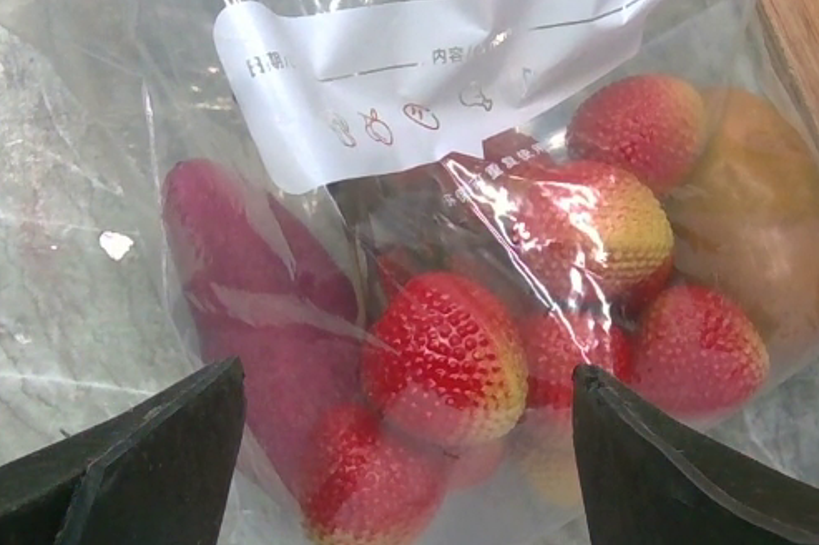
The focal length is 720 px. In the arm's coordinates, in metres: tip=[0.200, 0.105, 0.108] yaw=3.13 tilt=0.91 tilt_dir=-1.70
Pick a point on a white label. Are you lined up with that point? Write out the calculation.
White label: at (374, 88)
Going straight down, the gripper lands at: (399, 380)
Gap right in the picture ≈ -0.006 m
Gap up in the picture ≈ 0.066 m
Picture right, in the arm's axes = (cos(yaw), sin(yaw)) = (cos(3.13), sin(3.13)) = (-1.000, 0.012)
Picture up, in the arm's axes = (-sin(yaw), cos(yaw)) = (-0.012, -1.000)
Move = gap right * picture right + gap up * picture up = -0.006 * (-1.000, 0.012) + 0.066 * (-0.012, -1.000) = (0.005, -0.066) m
Goal = tip + move = (0.200, 0.105) + (0.005, -0.066) = (0.205, 0.039) m
Length of the move = sqrt(0.005^2 + (-0.066)^2) = 0.066 m
Lined up (within 0.02 m)? 0.066 >= 0.02, so no
